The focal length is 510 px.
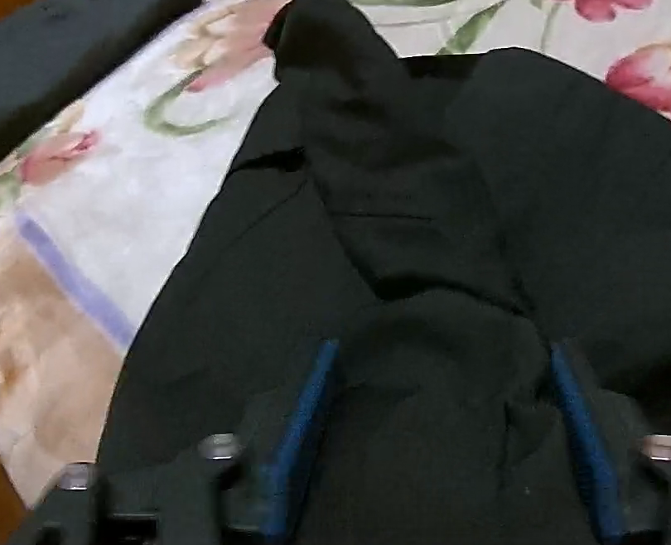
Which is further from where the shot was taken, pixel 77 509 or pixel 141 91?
pixel 141 91

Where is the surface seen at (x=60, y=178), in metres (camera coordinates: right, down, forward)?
(-0.216, -0.065, 0.354)

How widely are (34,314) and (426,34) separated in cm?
34.6

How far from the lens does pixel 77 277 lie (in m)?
0.289

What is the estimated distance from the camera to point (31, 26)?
47.0 cm

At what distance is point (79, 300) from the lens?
0.916ft

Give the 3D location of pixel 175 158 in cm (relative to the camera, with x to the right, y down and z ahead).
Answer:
(-11.3, -7.5, 34.2)

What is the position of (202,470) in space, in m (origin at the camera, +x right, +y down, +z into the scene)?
(-0.022, 0.031, 0.075)

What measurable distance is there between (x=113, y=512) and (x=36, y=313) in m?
0.257

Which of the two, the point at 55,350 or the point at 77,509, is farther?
the point at 55,350

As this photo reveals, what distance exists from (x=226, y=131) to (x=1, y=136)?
24.2cm

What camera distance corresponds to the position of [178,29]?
0.468m

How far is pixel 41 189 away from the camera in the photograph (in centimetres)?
35.0

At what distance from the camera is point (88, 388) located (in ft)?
0.806

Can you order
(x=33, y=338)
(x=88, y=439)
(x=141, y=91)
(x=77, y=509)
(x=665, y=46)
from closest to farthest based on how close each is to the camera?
(x=77, y=509), (x=88, y=439), (x=33, y=338), (x=665, y=46), (x=141, y=91)

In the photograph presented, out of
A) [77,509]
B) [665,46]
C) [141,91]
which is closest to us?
[77,509]

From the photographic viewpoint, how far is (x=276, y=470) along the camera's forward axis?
0.251 ft

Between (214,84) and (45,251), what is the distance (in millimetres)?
186

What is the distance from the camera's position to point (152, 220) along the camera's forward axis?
1.019 feet

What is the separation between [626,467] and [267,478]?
0.179 ft

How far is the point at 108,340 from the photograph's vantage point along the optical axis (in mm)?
261

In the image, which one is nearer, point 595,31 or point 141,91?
point 595,31

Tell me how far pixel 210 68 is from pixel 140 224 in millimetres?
169
